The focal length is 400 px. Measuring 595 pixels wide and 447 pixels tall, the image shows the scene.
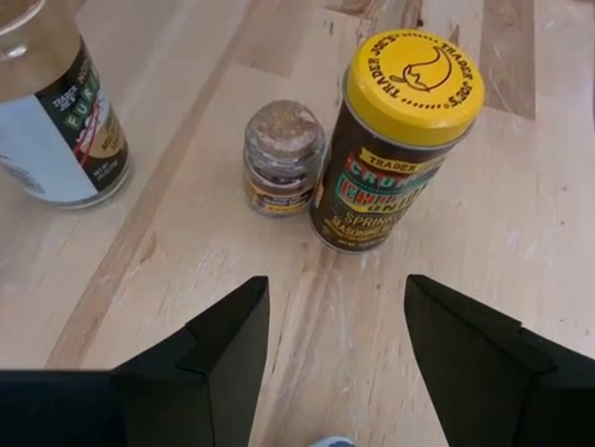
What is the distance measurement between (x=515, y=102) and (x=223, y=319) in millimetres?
304

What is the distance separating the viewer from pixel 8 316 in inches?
7.55

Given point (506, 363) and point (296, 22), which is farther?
point (296, 22)

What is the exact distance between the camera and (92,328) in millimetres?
194

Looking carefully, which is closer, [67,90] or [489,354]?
[489,354]

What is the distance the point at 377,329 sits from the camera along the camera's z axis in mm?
211

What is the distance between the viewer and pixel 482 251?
9.45 inches

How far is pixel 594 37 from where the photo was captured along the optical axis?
34.3 cm

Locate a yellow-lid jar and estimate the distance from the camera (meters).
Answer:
(393, 138), 0.141 meters

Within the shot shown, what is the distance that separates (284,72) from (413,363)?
0.681 feet

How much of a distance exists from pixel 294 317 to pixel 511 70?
0.852ft

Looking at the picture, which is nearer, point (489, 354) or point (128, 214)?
point (489, 354)

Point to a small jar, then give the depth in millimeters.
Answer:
(284, 154), 187 millimeters

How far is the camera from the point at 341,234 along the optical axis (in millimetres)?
210

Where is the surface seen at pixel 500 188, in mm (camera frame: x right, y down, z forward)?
(132, -23, 262)

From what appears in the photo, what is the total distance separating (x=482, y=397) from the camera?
66mm

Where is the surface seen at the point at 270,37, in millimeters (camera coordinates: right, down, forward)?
(-20, -139, 300)

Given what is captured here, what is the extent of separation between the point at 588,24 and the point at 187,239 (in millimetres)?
384

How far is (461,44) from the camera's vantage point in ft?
1.055
